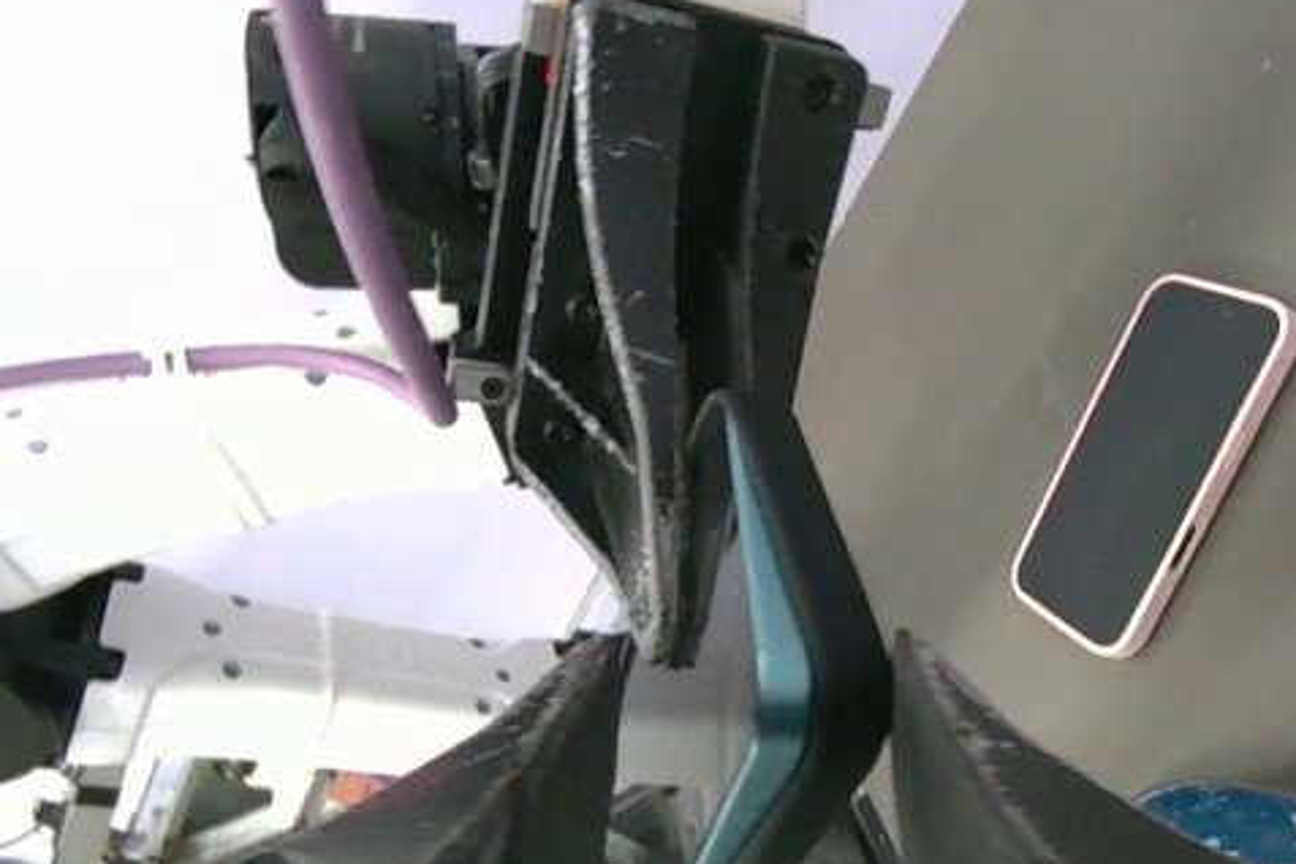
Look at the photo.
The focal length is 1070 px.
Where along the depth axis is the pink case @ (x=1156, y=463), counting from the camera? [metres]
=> 0.422 metres
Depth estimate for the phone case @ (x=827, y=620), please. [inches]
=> 5.5 inches
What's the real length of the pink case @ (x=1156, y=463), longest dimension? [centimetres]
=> 15.2 centimetres
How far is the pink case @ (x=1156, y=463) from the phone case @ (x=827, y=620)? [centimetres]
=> 31.8 centimetres
